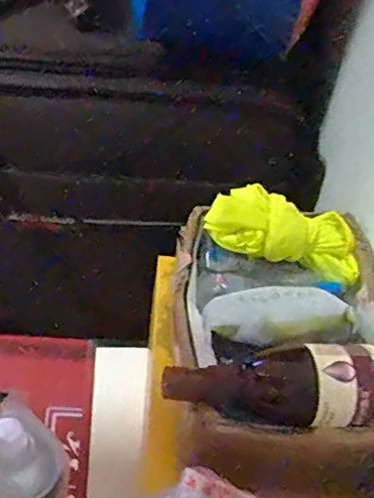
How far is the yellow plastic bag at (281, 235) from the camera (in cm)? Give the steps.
Edge pixels: (204, 216), (358, 265)
True size ≈ 11.5 cm
Size in the image = √((358 - 204)² + (265 - 216)²) = 162 px
Focal length ≈ 570 px
Depth = focal length × true size / size in the image = 570 × 11.5 / 162 = 40.5 cm
